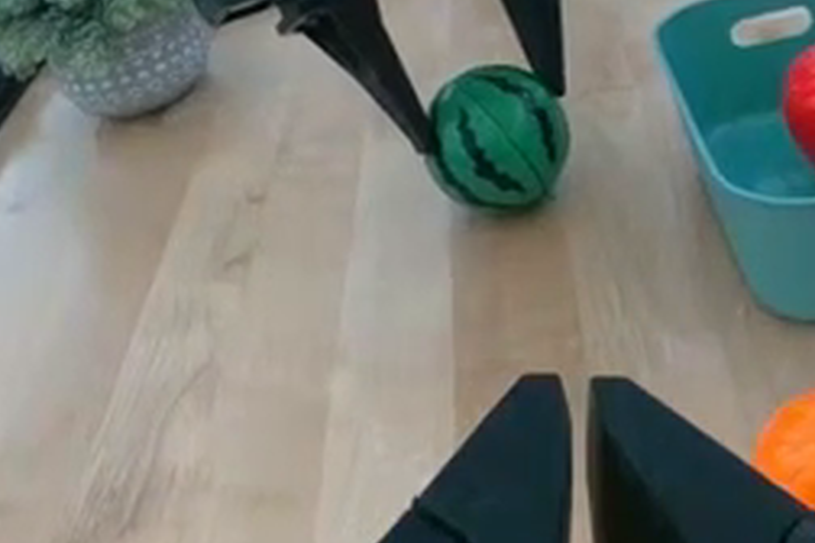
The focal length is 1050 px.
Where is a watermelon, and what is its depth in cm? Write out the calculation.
Pixel: (496, 140)
Opposite edges: (498, 66), (498, 211)
Size in the image = 211 − 66 = 145 px
Physical size ≈ 5.9 cm
Distance = focal length × physical size / size in the image = 1050 × 5.9 / 145 = 42.7 cm
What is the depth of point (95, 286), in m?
0.48
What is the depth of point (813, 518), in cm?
7.3
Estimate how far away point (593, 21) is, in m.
0.58
